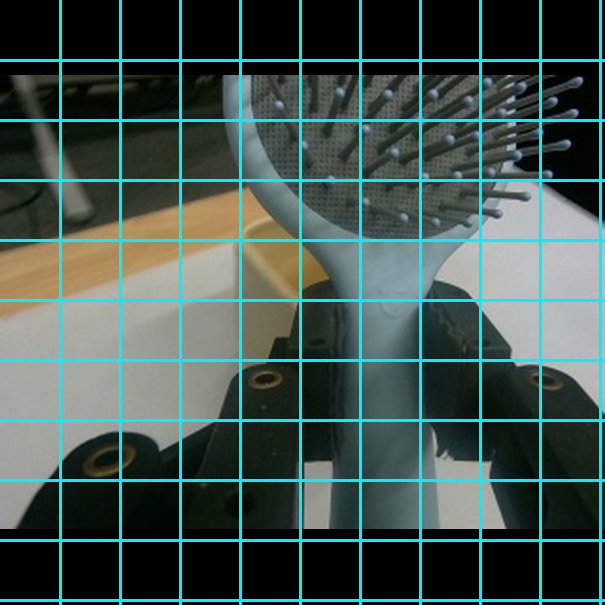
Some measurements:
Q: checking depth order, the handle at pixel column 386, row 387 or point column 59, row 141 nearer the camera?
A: the handle at pixel column 386, row 387
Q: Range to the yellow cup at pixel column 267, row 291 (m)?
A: approximately 0.220 m
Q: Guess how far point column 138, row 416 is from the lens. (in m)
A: approximately 0.274 m
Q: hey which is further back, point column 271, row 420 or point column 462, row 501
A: point column 462, row 501
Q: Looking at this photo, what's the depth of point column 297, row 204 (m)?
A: approximately 0.089 m
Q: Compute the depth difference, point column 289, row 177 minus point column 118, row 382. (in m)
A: approximately -0.202 m
